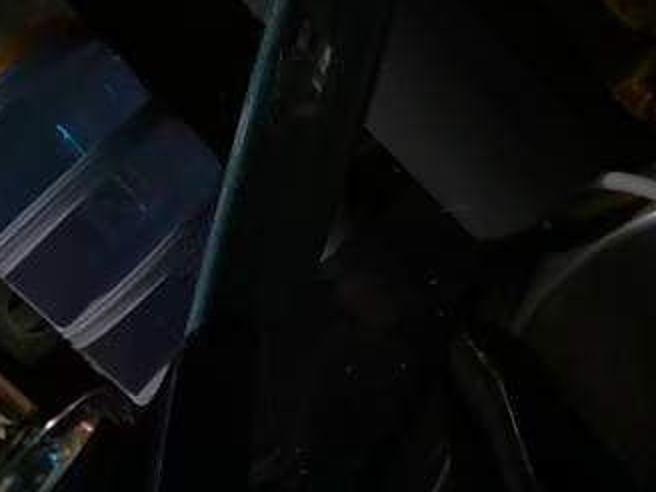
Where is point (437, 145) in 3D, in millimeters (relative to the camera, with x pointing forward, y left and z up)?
(456, -60, 58)

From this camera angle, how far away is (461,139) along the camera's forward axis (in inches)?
17.75

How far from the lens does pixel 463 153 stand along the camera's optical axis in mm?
455

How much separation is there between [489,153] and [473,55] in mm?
55

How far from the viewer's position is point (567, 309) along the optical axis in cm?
46.8

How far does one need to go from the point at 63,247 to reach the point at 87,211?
0.038 m

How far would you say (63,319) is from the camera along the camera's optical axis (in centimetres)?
71.2

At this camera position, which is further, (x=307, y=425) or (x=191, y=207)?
(x=191, y=207)

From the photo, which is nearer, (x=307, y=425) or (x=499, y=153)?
(x=499, y=153)

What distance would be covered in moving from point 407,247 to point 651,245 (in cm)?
20.5

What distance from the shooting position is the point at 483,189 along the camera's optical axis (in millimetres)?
464

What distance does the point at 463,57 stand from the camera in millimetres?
433

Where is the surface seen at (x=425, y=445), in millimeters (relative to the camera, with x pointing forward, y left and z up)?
(423, -49, -101)

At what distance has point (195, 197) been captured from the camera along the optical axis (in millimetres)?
731

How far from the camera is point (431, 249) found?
1.896 ft

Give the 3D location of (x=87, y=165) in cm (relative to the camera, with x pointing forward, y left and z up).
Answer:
(69.1, 21.1, 7.2)

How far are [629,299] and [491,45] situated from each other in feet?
0.526

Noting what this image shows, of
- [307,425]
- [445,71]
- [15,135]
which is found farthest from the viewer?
[15,135]

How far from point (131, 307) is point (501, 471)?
2.132ft

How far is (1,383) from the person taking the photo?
1.025 m

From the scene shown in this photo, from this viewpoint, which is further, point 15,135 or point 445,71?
point 15,135

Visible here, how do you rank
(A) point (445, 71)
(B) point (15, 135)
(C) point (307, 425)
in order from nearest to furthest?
(A) point (445, 71) < (C) point (307, 425) < (B) point (15, 135)

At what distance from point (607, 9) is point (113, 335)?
1.598 ft
